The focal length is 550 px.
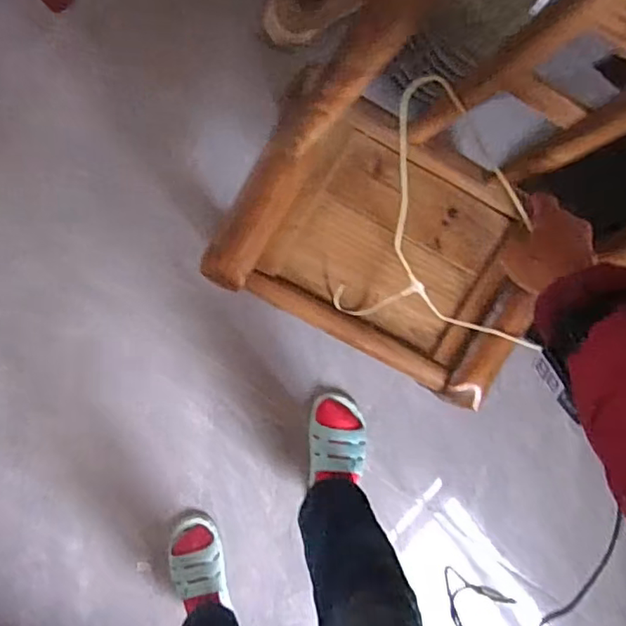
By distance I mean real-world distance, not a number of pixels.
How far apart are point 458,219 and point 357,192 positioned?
0.413 feet

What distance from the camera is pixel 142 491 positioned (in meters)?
1.002

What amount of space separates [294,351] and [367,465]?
25.5 centimetres

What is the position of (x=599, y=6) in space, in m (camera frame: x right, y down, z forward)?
(0.195, -0.211, 0.397)

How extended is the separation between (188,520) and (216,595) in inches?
5.30

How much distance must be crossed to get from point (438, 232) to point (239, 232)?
238 millimetres

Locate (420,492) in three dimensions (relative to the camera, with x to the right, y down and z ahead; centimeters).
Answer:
(20.0, 34.2, 108.5)

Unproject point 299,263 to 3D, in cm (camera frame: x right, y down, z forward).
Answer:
(-1.8, -5.9, 65.5)

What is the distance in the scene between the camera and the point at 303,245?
2.136 ft

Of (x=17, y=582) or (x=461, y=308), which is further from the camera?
(x=17, y=582)

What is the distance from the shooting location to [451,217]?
0.669m

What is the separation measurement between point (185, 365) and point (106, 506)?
313mm

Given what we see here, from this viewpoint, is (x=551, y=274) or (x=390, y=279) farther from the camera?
(x=390, y=279)

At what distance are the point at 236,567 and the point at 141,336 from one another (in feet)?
1.617

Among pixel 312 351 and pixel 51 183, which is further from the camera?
pixel 312 351

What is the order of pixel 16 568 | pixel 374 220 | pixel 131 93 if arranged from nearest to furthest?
pixel 374 220 < pixel 131 93 < pixel 16 568

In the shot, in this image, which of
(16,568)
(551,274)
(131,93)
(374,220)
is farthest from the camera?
(16,568)

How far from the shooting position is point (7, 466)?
3.114 ft

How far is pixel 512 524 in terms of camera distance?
1081 millimetres

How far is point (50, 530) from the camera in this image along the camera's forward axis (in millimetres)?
977

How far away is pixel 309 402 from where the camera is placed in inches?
40.11

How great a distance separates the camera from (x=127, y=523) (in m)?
1.008

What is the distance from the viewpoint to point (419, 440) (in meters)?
1.081
